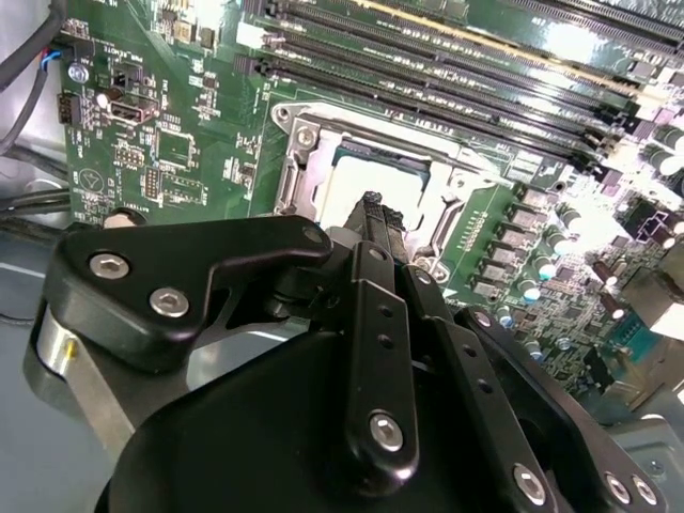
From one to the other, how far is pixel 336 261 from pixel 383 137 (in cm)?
8.4

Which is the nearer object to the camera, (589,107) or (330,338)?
(330,338)

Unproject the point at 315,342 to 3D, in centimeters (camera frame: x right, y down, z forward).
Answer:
(-0.5, 1.8, 8.5)

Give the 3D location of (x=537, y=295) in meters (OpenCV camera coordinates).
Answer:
(0.098, 0.020, 0.210)

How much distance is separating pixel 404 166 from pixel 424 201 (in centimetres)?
1.9

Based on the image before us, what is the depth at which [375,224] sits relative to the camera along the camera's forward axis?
5.85 inches

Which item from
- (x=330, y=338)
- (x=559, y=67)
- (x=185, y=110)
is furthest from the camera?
(x=185, y=110)

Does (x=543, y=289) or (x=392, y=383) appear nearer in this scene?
(x=392, y=383)

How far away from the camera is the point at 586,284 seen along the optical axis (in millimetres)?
213

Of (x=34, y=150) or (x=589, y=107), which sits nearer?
(x=589, y=107)

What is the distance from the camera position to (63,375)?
75mm

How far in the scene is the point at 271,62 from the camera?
160 millimetres

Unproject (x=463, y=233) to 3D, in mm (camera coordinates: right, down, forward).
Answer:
(59, -10, 204)

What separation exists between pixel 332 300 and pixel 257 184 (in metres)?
0.11

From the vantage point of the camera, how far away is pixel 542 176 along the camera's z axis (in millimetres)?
186

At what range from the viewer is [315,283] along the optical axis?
0.357 feet

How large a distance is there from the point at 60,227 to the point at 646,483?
0.28 m

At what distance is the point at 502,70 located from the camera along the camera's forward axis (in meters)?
0.16

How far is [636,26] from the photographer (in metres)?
0.14

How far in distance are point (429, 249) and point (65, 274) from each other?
0.532 ft

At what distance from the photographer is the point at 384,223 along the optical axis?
15.1 cm

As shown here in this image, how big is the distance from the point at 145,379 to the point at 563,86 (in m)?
0.17

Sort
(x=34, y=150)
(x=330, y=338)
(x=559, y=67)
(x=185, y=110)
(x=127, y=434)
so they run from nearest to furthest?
(x=127, y=434) → (x=330, y=338) → (x=559, y=67) → (x=185, y=110) → (x=34, y=150)
